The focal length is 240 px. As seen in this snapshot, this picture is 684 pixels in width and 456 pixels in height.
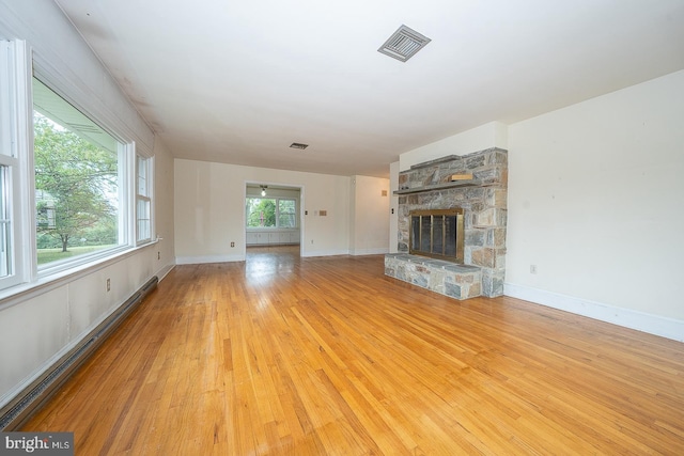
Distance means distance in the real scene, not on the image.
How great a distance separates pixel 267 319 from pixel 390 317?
135 centimetres

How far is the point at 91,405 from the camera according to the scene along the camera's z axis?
1.38 metres

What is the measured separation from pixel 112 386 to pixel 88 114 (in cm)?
216

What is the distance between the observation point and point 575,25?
1684 mm

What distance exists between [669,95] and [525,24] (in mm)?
1915

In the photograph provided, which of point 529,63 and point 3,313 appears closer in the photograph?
point 3,313

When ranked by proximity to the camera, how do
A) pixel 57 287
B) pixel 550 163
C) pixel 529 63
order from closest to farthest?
pixel 57 287 → pixel 529 63 → pixel 550 163

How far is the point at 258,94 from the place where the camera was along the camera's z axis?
2.67 metres

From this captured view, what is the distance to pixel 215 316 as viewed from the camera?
268cm

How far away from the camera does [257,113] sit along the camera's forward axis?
10.4ft

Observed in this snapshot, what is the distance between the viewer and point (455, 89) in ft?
8.27

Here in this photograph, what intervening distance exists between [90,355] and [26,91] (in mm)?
1797

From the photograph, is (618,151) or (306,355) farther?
(618,151)

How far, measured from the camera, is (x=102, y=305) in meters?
2.24

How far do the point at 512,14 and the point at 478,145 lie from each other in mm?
2176

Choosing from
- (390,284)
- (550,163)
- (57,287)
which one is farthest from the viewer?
(390,284)

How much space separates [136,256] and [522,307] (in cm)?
499

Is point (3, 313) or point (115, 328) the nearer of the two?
point (3, 313)

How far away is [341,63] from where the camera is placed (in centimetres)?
212

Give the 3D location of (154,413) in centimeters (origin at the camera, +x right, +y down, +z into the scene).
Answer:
(-103, 102, 133)

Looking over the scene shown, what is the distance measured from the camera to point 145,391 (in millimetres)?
1503

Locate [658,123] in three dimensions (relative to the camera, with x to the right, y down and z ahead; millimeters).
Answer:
(3070, -1015, 2342)

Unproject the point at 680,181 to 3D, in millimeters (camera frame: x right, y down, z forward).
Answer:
(3140, -437, 2244)
